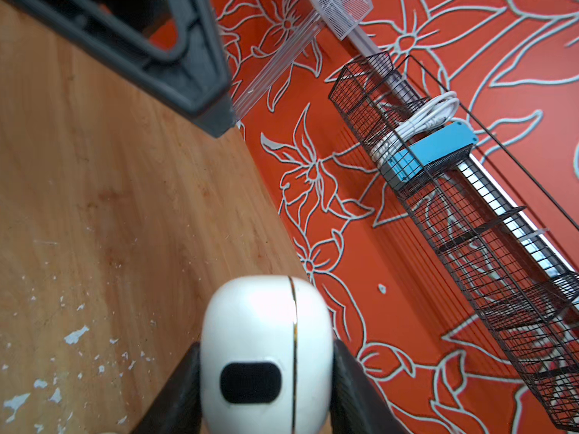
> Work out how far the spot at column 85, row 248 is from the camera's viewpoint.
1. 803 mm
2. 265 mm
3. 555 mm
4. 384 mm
2
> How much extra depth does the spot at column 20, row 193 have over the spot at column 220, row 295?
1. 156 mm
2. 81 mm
1
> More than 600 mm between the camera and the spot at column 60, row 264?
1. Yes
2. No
2
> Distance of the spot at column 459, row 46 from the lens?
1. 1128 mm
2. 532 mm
2
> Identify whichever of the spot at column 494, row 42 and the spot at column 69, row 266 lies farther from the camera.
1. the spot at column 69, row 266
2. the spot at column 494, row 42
2
